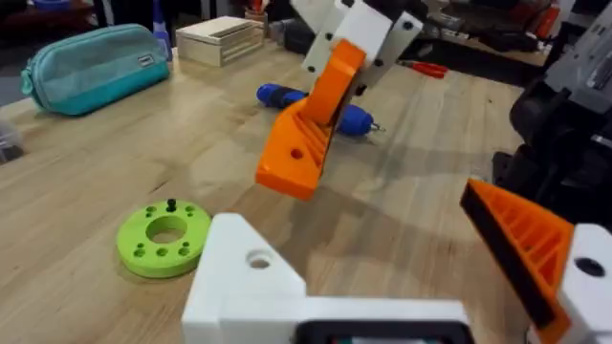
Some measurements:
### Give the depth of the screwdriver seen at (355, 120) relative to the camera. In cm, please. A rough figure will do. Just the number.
54

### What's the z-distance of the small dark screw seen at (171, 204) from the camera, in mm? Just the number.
362

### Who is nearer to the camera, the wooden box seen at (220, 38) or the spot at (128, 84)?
spot at (128, 84)

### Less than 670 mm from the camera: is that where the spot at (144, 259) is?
yes

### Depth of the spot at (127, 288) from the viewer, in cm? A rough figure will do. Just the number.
31

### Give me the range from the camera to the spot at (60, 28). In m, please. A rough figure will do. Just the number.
2.78

